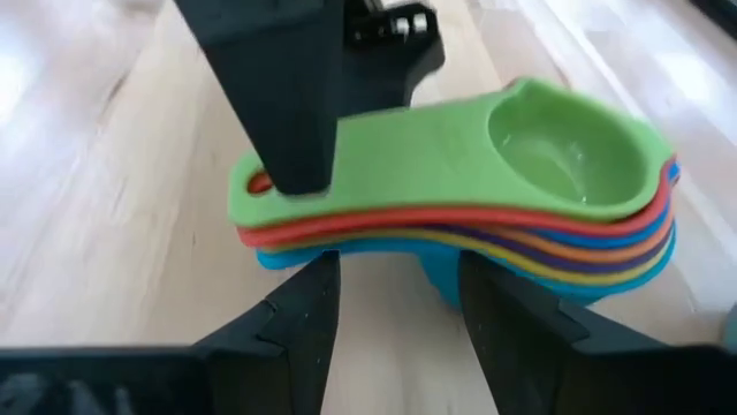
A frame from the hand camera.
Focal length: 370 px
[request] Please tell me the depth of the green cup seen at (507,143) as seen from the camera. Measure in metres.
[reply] 0.125 m
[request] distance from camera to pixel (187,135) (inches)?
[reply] 7.7 in
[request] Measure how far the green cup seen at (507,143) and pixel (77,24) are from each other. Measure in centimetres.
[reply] 28.0 cm
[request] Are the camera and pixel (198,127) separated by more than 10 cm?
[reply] yep
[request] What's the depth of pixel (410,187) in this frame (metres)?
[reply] 0.099 m
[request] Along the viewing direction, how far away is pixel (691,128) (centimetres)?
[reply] 24.7 cm
